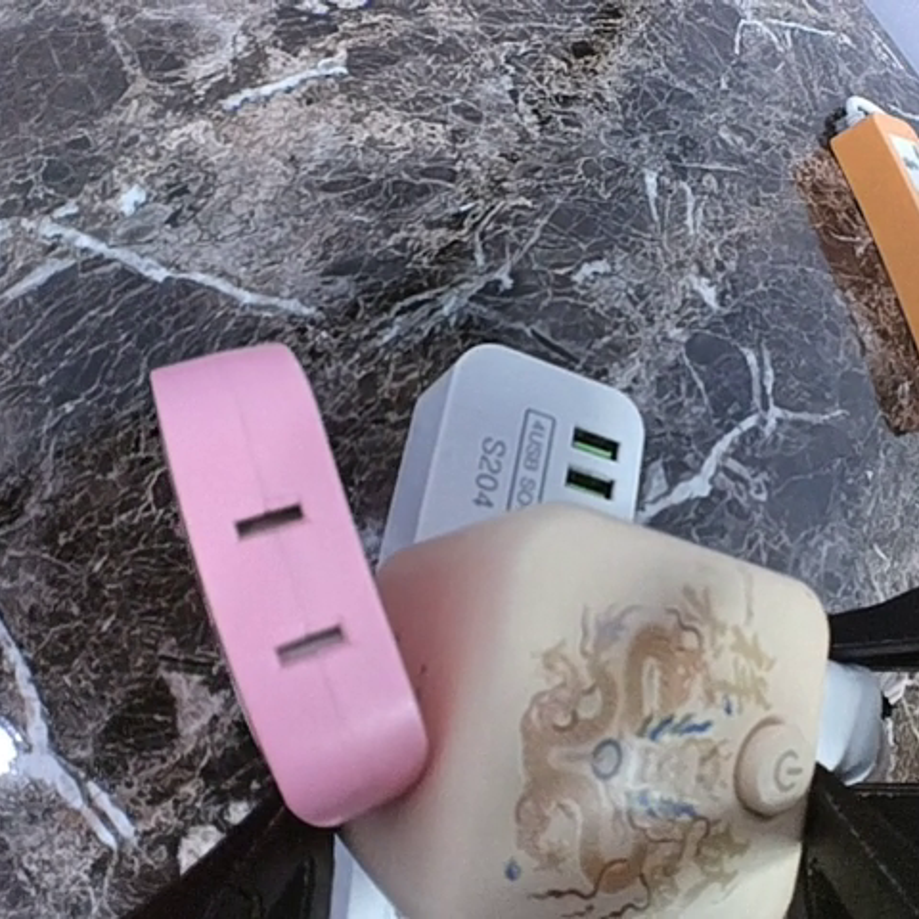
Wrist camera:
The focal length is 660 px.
Query: If a curtain were drawn across the photo starting from the right edge, would the orange power strip be hidden before the centre is?
Result: yes
Query: Suppose a lens blur is added that grows stronger with distance from the camera. Which of the orange power strip or the pink two-slot adapter would be less blurred?
Result: the pink two-slot adapter
Query: If the orange power strip were pushed sideways until it fit snugly against the pink two-slot adapter, which way would it travel in the photo, right or left?
Result: left
